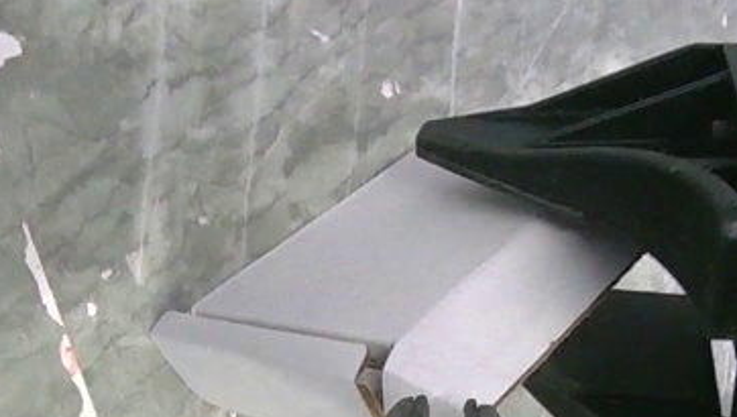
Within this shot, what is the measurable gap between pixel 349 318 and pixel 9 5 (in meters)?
0.100

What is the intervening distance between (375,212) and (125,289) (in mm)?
64

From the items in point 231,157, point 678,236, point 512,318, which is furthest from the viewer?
point 231,157

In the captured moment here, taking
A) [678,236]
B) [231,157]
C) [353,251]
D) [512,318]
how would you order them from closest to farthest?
[678,236]
[512,318]
[353,251]
[231,157]

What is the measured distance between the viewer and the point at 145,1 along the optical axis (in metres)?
0.226

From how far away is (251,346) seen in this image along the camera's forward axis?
0.197m

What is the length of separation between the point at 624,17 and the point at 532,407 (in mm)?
164

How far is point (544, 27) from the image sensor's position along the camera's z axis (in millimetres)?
327

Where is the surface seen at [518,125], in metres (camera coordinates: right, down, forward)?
(0.036, -0.020, 0.212)

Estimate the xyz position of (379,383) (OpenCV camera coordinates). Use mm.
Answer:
(2, 34, 171)

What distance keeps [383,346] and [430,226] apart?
43 millimetres

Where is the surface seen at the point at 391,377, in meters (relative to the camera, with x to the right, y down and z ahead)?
(0.005, 0.032, 0.167)

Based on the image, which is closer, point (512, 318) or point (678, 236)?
point (678, 236)

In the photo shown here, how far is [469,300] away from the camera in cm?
18.0

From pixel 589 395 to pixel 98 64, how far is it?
138 mm

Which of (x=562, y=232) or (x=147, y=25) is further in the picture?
(x=147, y=25)

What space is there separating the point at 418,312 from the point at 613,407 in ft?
0.178

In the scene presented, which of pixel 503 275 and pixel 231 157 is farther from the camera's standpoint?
pixel 231 157

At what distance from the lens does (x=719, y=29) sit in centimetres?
41.8

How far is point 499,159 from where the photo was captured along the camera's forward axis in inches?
7.79

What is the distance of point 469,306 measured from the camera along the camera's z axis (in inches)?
7.01

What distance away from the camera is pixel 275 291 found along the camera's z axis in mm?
212

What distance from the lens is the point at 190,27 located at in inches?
9.21
